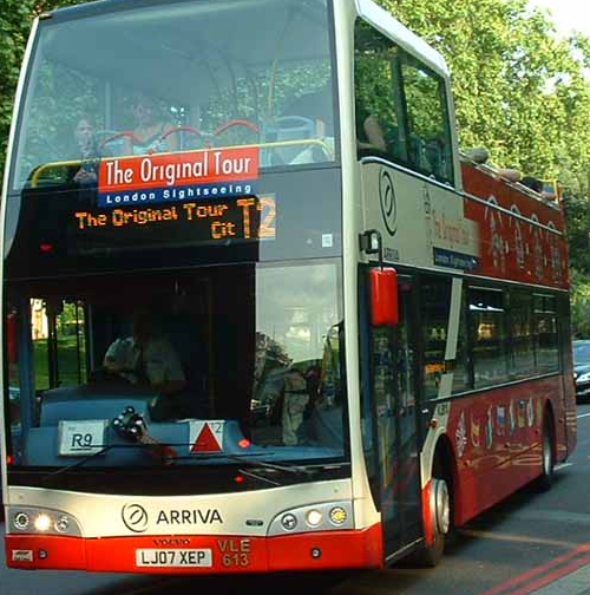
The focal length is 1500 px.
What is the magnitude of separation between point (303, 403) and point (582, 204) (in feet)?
199

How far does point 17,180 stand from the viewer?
9.91 meters

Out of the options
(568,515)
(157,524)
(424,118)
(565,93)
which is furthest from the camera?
(565,93)

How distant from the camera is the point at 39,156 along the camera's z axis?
32.7 feet

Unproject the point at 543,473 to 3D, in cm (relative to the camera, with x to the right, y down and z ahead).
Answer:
(285, 202, 1725)

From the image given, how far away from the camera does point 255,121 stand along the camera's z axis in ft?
32.0

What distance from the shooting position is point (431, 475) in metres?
11.5

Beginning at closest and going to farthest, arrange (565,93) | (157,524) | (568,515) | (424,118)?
(157,524)
(424,118)
(568,515)
(565,93)

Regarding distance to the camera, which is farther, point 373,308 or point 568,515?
point 568,515

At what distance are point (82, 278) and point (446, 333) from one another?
3.61m

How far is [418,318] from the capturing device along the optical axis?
11225mm

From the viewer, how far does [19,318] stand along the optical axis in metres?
9.79

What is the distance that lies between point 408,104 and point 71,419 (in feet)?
12.1

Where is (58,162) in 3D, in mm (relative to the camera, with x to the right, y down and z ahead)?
(-1566, -894, 9894)

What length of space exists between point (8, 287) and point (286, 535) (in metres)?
2.46

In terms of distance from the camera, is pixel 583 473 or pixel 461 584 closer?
pixel 461 584

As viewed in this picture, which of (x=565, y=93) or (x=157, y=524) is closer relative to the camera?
(x=157, y=524)

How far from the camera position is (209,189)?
9.59 meters

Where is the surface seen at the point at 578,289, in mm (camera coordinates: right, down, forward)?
(13868, -376, 73425)

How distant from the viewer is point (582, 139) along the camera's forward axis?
5952cm

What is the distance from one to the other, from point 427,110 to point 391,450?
3.16 m

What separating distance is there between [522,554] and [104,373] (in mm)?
4510

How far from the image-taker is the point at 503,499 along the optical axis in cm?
1586
